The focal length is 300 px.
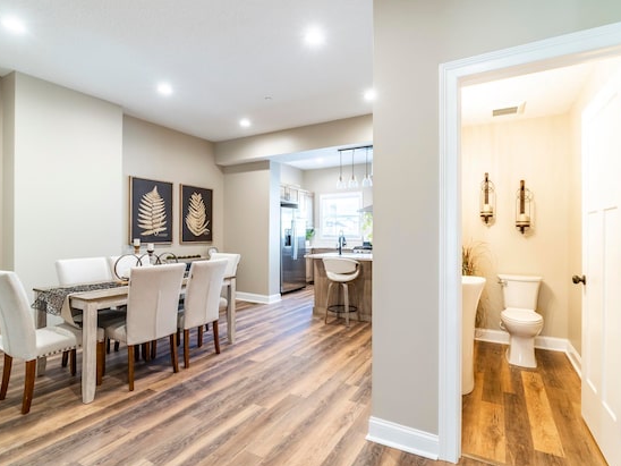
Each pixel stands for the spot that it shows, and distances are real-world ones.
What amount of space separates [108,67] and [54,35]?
0.51 metres

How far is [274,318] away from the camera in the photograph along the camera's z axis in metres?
4.57

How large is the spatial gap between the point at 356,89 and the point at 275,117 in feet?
4.71

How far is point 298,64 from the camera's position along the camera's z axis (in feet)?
9.94

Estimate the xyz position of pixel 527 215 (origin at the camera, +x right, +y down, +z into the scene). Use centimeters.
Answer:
(246, -19, 324)

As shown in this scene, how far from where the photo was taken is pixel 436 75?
1.65m

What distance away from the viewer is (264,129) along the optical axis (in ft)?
16.6

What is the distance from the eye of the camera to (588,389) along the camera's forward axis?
1.81 meters

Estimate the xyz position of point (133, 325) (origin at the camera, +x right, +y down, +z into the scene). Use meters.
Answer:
(-1.43, 0.75, 2.52)

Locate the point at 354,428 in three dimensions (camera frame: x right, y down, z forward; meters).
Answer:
(0.29, 1.27, 1.94)

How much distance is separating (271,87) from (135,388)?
3.31 metres

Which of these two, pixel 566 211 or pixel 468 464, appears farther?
pixel 566 211

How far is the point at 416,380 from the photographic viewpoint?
1.70 metres

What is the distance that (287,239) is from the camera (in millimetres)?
6148

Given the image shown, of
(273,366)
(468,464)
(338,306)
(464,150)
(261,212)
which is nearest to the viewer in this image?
(468,464)

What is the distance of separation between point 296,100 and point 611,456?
4137mm

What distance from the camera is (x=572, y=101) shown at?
112 inches

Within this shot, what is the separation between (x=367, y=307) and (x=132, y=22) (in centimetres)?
403

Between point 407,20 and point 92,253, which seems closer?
point 407,20

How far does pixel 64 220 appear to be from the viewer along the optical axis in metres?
3.70

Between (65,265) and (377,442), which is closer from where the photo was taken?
(377,442)

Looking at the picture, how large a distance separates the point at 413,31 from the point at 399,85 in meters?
0.31

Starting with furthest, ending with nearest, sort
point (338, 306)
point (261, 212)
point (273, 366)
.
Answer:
point (261, 212), point (338, 306), point (273, 366)
